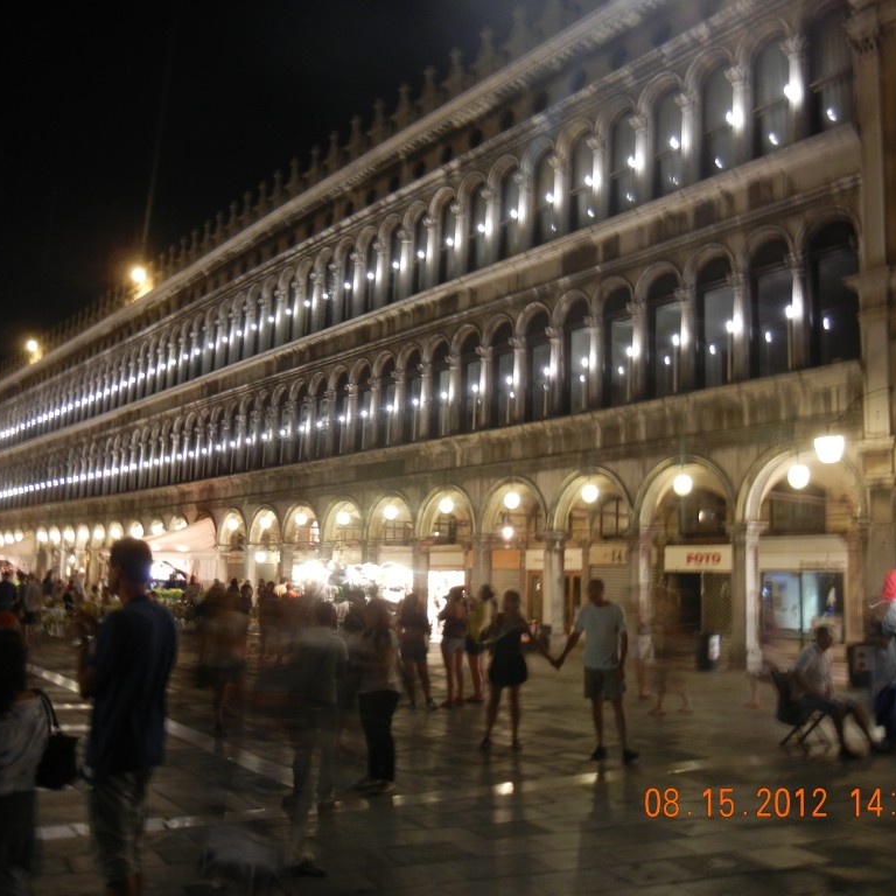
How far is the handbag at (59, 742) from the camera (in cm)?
380.0
